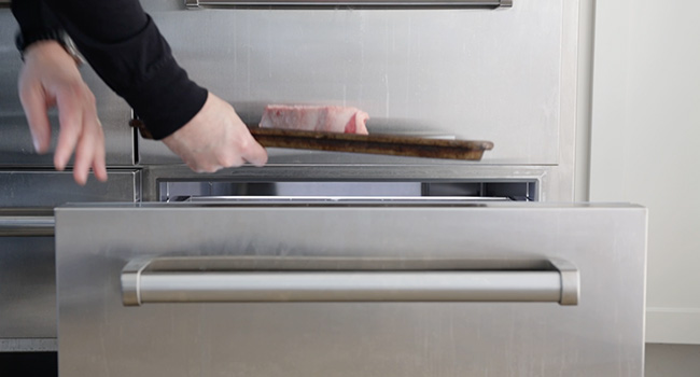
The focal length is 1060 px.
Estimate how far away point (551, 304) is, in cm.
127.5
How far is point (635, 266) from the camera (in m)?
1.274
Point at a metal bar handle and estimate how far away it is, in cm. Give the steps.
Position in the image: (351, 283)
Opposite edges: (122, 283), (577, 283)
Apparent span = 577 - 122 = 455 px
Real span ≈ 53.1 cm
Distance = focal length × real span / apparent span = 1060 × 53.1 / 455 = 123.7 cm
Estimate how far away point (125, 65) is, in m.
1.311
